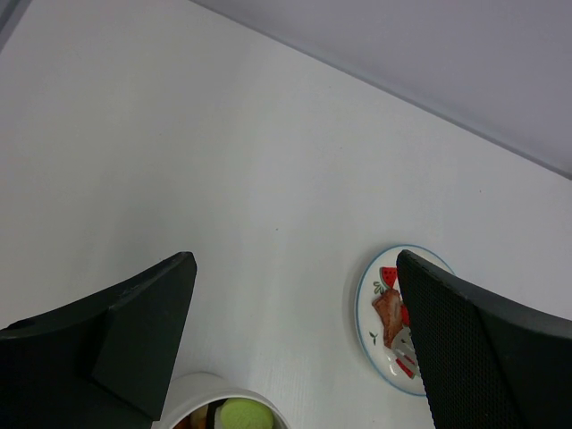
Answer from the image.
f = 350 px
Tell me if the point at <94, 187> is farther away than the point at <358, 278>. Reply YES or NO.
NO.
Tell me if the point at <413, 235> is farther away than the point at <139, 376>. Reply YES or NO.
YES.
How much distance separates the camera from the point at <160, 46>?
Depth: 47.4 cm.
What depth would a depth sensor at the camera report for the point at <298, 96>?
I'd estimate 54.3 cm.
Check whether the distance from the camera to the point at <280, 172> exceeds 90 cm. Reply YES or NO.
NO.
